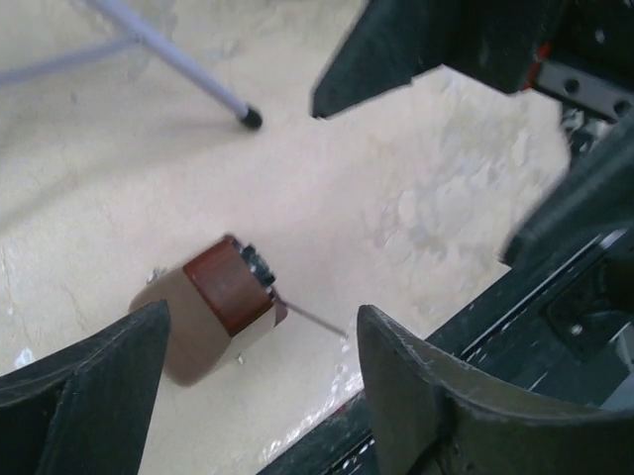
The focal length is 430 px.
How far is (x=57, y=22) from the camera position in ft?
1.27

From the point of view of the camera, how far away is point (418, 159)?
47.6cm

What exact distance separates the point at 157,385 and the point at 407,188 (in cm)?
37.7

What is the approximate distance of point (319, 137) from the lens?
1.461 ft

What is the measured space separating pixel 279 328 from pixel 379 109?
0.858ft

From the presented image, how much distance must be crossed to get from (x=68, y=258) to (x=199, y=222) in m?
0.11

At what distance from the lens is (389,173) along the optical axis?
0.46m

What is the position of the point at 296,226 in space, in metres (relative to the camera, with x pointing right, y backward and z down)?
(-0.021, -0.414, -0.011)

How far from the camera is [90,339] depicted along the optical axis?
0.10 metres

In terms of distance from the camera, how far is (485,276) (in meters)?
0.47

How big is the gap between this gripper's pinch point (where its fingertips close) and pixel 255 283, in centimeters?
4.2

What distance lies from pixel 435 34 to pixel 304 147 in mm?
262

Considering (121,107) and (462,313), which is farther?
(462,313)

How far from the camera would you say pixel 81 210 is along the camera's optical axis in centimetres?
35.5

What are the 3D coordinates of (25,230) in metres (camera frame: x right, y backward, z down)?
(-0.244, -0.337, -0.006)

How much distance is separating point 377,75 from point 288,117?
27.6 centimetres

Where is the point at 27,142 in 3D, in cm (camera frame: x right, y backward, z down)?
(-25.4, -35.4, -8.4)

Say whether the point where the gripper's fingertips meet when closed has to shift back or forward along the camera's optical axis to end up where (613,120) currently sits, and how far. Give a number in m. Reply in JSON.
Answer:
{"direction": "forward", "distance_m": 0.024}

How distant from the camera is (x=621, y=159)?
0.11 m

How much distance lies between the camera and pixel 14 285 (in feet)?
1.06

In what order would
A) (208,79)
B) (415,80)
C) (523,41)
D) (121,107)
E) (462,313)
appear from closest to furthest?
(523,41) → (208,79) → (121,107) → (462,313) → (415,80)

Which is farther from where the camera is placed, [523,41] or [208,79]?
[208,79]

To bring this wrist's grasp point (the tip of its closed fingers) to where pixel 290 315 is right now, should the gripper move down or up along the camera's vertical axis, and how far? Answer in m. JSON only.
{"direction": "down", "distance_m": 0.046}

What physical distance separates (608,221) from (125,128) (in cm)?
37.8

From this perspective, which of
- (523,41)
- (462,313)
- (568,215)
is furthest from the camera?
(462,313)

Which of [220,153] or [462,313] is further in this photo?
[462,313]

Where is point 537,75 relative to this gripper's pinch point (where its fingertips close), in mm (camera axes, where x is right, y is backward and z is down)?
(109, -35, -92)
